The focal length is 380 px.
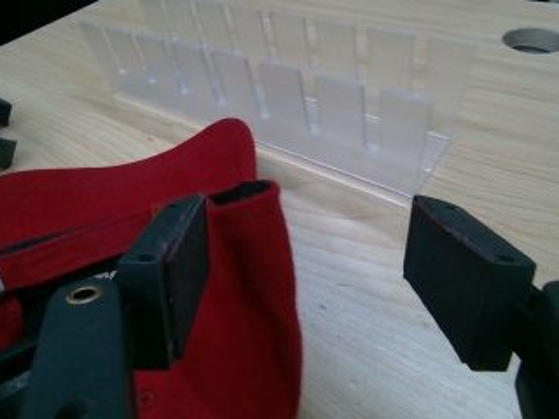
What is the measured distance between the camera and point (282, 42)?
289 millimetres

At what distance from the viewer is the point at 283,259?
5.59 inches

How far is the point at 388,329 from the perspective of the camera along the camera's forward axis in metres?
0.179

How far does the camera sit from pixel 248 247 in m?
0.134

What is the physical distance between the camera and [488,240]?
0.078 metres

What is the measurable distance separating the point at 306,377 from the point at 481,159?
0.176m

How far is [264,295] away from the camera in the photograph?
0.143 meters

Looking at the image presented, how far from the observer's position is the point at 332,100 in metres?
0.210

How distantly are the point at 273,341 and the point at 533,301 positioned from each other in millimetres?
103

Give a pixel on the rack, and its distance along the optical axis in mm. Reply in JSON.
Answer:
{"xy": [283, 86], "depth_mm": 224}

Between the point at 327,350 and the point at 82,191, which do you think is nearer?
the point at 327,350

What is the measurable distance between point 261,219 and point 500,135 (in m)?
0.206

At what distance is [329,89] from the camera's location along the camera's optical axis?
20.5 cm

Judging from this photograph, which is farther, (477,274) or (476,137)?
(476,137)

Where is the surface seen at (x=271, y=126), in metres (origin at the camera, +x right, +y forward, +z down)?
(-0.005, 0.258, -0.056)

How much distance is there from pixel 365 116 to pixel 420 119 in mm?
31

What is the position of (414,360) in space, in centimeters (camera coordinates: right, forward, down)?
(6.0, 16.8, 6.7)

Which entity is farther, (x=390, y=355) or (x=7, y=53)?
(x=7, y=53)
